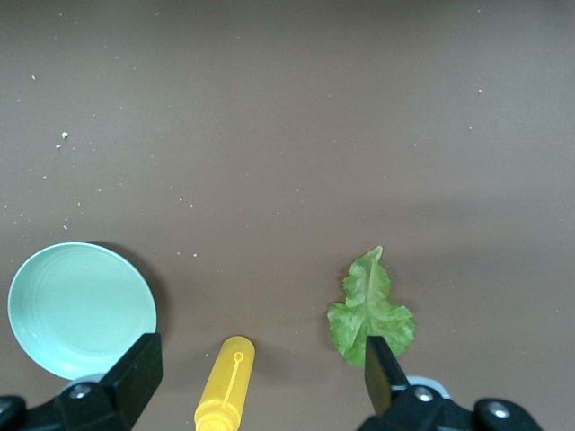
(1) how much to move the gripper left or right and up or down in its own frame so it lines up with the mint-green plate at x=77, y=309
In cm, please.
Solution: left 28.1 centimeters, down 10.4 centimeters
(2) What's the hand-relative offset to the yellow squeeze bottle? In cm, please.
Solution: left 5.8 centimeters, down 14.7 centimeters, forward 19.5 centimeters
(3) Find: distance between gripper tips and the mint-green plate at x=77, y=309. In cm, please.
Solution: 42.9 centimeters
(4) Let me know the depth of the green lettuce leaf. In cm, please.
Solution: 46.7 centimeters
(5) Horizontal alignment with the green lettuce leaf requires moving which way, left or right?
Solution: right
